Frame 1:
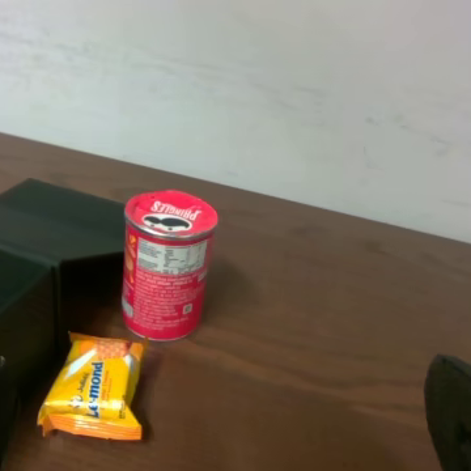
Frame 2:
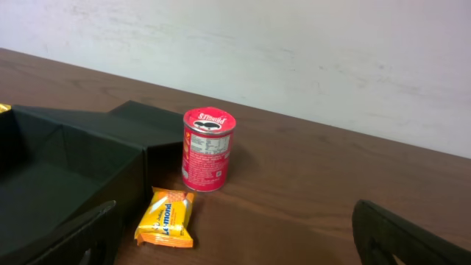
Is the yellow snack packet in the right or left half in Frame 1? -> left
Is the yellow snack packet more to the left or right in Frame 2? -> left
